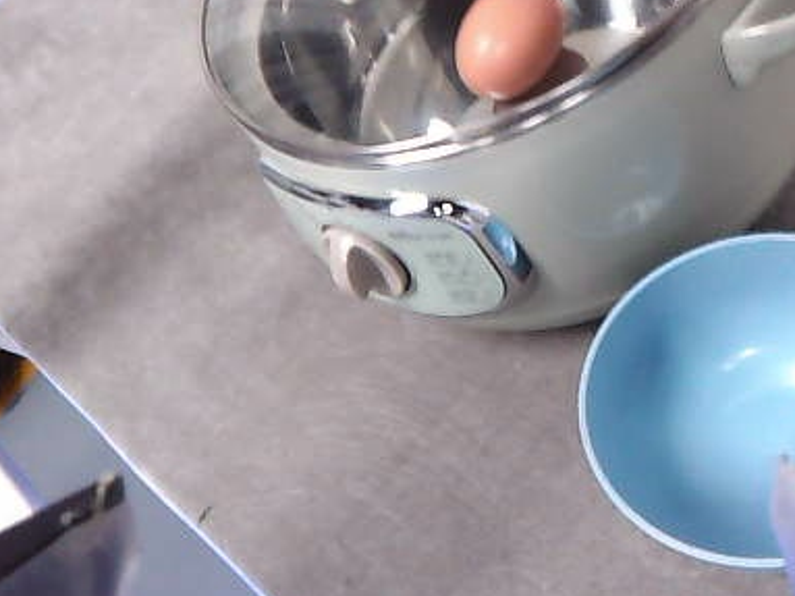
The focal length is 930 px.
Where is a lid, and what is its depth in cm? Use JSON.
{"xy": [337, 3], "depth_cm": 45.2}
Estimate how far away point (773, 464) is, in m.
0.345
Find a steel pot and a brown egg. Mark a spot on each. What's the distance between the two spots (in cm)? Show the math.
Steel pot: pixel (443, 204), depth ≈ 32.9 cm
Brown egg: pixel (509, 38), depth ≈ 40.0 cm
Gap across the image ≈ 8.4 cm
Depth gap = 40.0 - 32.9 = 7.1 cm
Straight-line distance = sqrt(gap across the image^2 + depth gap^2) = sqrt(8.4^2 + 7.1^2) = 11.0 cm
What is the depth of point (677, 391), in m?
0.364
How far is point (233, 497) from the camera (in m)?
0.446
